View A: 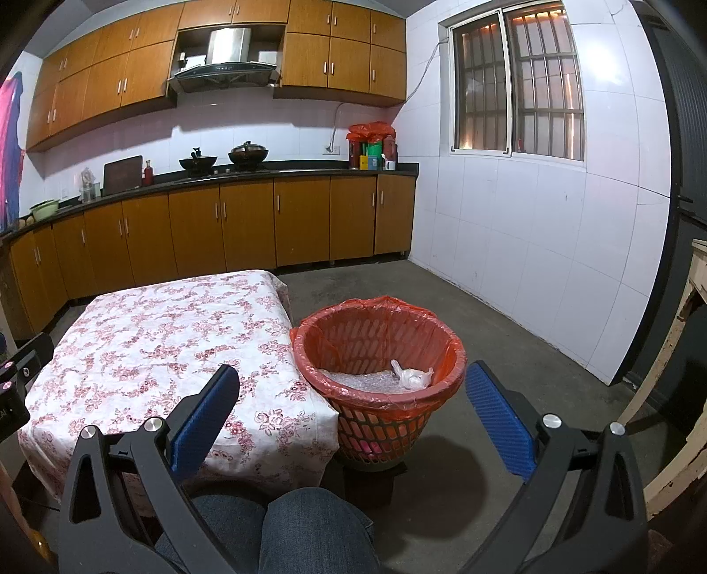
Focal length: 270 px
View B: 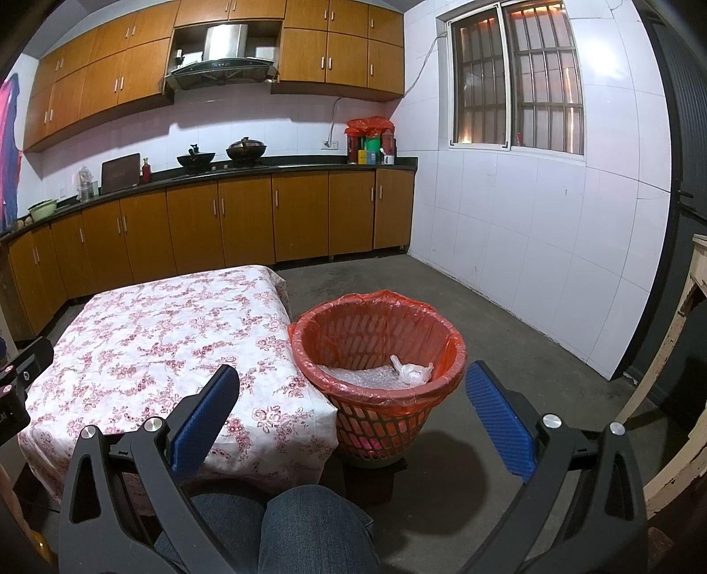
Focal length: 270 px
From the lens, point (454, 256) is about 74 in away.
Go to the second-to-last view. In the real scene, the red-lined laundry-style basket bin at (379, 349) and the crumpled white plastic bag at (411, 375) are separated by 4 in, point to point.
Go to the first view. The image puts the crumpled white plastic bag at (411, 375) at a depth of 19 in.
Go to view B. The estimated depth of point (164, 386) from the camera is 12 in.
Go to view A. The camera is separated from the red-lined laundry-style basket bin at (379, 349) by 22 in.
